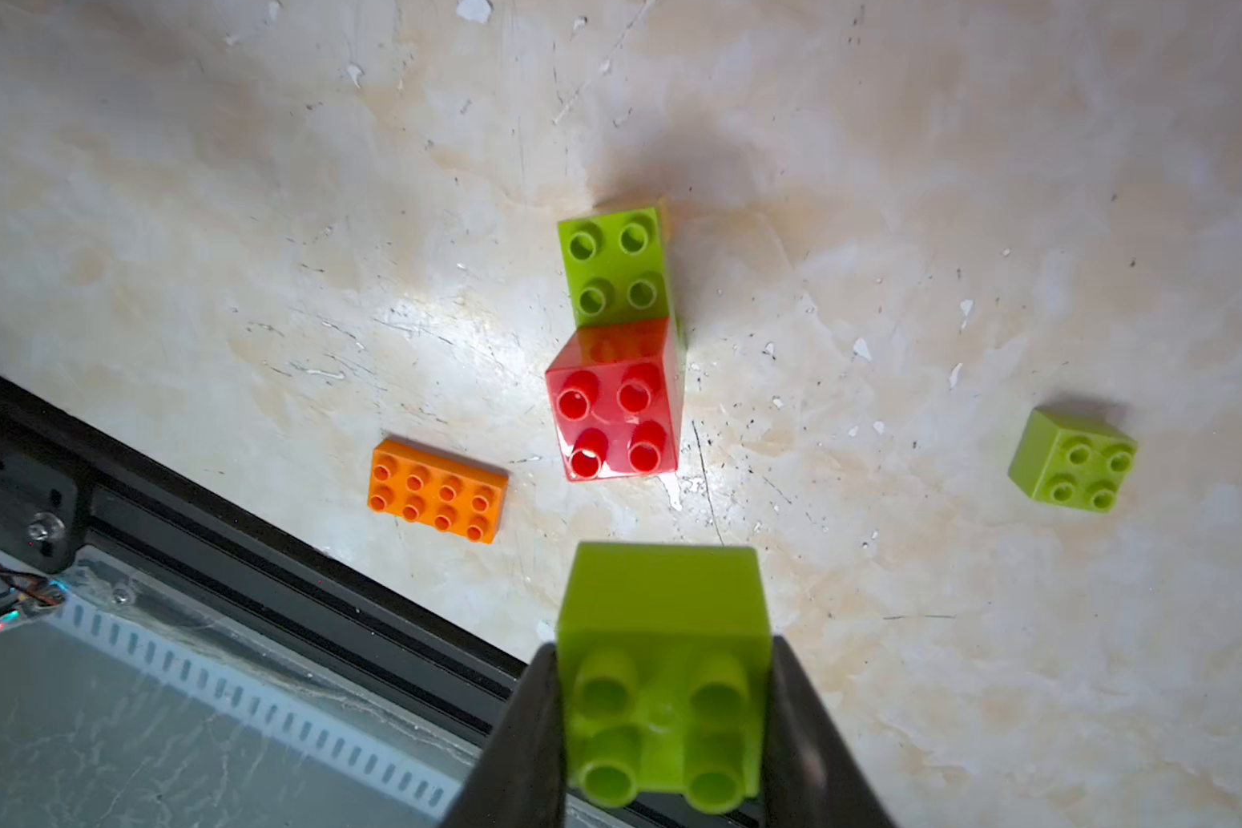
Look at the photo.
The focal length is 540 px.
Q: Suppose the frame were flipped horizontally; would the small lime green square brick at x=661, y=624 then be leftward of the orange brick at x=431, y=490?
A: yes
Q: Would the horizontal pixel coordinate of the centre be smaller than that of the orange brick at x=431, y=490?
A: no
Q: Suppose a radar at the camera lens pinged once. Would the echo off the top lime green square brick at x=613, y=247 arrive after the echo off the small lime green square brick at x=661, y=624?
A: yes
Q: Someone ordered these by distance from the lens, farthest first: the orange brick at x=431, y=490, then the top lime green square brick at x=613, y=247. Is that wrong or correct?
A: correct
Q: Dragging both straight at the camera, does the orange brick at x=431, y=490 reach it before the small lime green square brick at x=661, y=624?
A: no
